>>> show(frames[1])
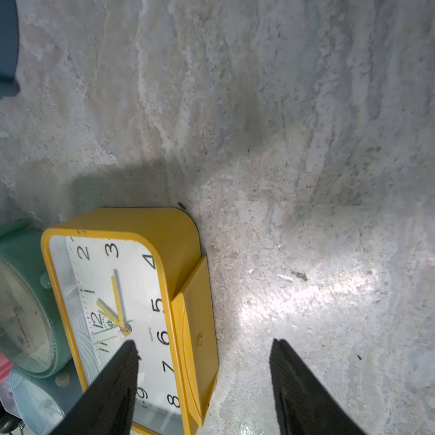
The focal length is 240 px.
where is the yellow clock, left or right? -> left
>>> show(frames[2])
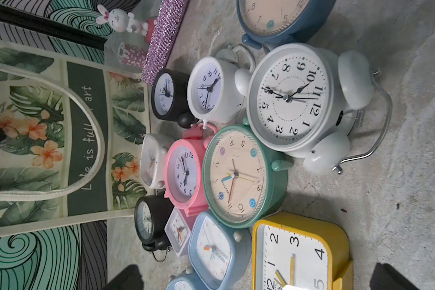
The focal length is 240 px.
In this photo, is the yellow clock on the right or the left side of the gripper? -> right
